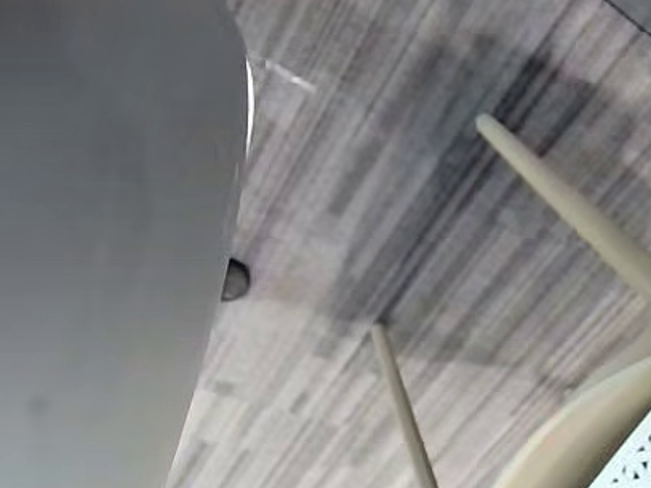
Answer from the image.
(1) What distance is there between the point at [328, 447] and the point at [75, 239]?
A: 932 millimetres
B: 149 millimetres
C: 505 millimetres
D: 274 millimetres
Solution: A
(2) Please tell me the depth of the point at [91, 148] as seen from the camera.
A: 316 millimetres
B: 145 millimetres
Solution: B
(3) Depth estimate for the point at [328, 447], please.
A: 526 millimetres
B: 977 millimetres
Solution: B
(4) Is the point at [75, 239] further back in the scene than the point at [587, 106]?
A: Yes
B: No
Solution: B
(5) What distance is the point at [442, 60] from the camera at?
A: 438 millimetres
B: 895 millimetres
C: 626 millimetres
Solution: C
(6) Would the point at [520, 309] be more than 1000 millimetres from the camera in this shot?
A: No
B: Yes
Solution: A
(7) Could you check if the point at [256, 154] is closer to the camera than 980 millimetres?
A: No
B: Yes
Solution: B
